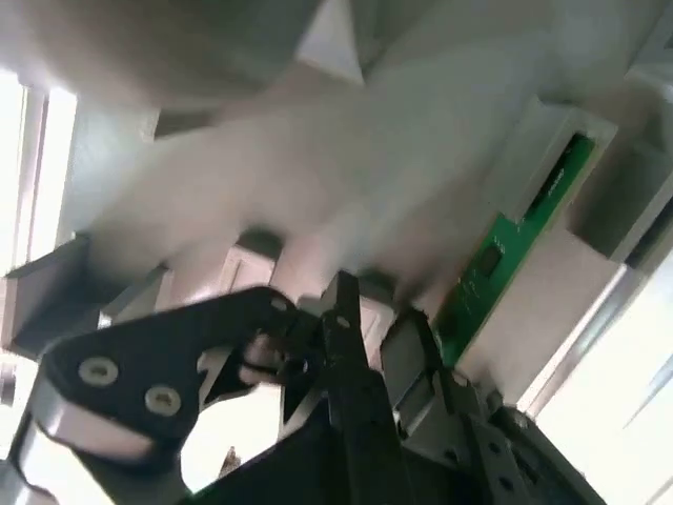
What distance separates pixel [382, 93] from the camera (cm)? 12.7
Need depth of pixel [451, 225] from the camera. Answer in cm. 14.4
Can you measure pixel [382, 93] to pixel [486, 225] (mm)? 57
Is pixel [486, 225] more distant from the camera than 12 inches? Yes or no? No
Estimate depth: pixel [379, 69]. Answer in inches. 4.9
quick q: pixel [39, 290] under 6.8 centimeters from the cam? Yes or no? No
